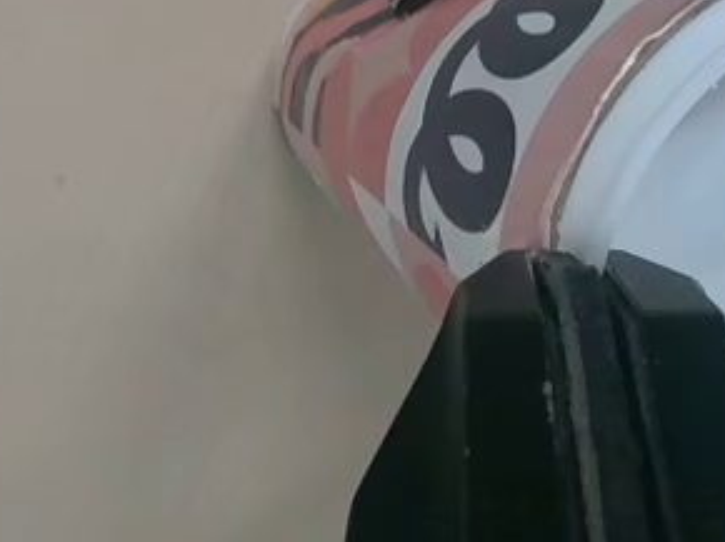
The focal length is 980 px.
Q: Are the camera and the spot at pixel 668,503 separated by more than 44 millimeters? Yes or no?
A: Yes.
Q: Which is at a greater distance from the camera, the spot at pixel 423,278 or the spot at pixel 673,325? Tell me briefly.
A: The spot at pixel 423,278.
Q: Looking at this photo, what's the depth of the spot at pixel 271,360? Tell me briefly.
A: It's roughly 261 millimeters from the lens.
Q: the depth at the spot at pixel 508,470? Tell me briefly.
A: That's 63 millimeters.
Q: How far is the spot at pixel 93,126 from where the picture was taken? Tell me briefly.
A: About 230 millimeters from the camera.
